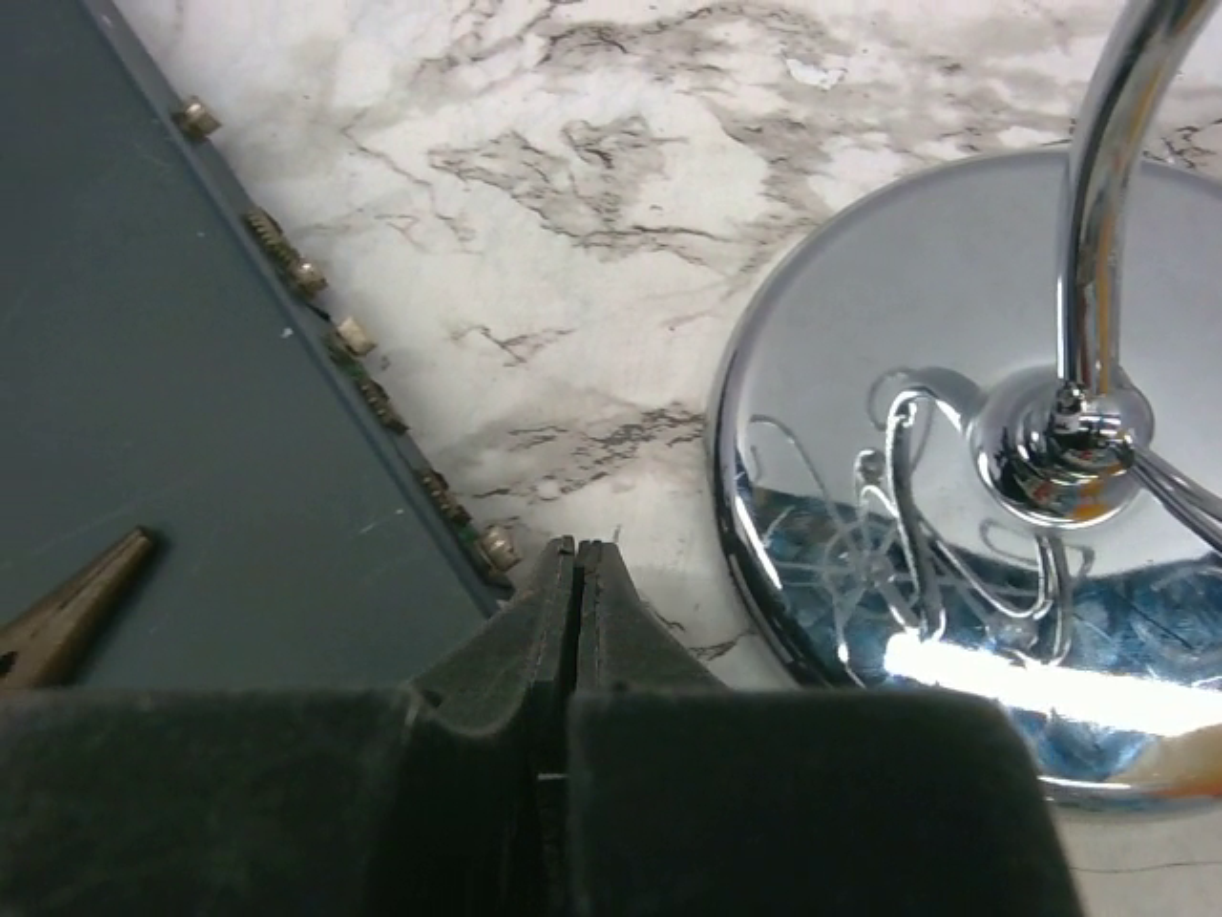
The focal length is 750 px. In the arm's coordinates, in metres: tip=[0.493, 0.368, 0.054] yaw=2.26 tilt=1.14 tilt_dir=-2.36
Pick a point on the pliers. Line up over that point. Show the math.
Pliers: pixel (44, 644)
Where the gripper would land: (624, 582)
Gap right in the image ~ -0.114 m
Gap up in the image ~ -0.015 m
Image right, in the arm's axes = (cos(yaw), sin(yaw)) = (cos(2.26), sin(2.26)) = (-0.636, 0.772)
Image up, in the arm's axes = (-sin(yaw), cos(yaw)) = (-0.772, -0.636)
Move = gap right * image right + gap up * image up = -0.114 * (-0.636, 0.772) + (-0.015) * (-0.772, -0.636) = (0.084, -0.078) m
Goal = tip + move = (0.493, 0.368) + (0.084, -0.078) = (0.577, 0.290) m
Distance to move = sqrt(0.084**2 + (-0.078)**2) = 0.115 m
Lined up before moving (within 0.02 m)? 0.115 >= 0.02, so no
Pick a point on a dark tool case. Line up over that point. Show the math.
Dark tool case: pixel (180, 396)
Where the gripper would land: (624, 582)
Gap right in the image ~ -0.104 m
Gap up in the image ~ 0.044 m
Image right, in the arm's axes = (cos(yaw), sin(yaw)) = (cos(2.26), sin(2.26)) = (-0.636, 0.772)
Image up, in the arm's axes = (-sin(yaw), cos(yaw)) = (-0.772, -0.636)
Move = gap right * image right + gap up * image up = -0.104 * (-0.636, 0.772) + 0.044 * (-0.772, -0.636) = (0.032, -0.108) m
Goal = tip + move = (0.493, 0.368) + (0.032, -0.108) = (0.525, 0.260) m
Distance to move = sqrt(0.032**2 + (-0.108)**2) = 0.113 m
Lined up before moving (within 0.02 m)? 0.113 >= 0.02, so no
